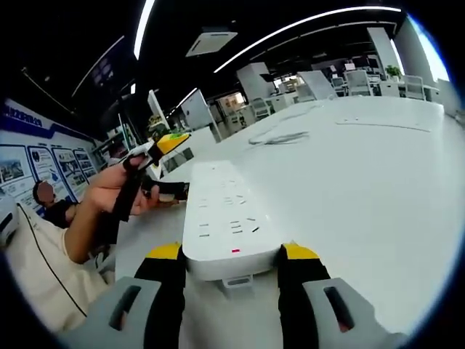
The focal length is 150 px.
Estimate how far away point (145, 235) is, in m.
0.219
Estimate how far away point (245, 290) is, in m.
0.096
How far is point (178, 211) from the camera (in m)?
0.253
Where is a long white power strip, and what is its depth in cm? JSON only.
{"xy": [229, 239], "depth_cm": 10.1}
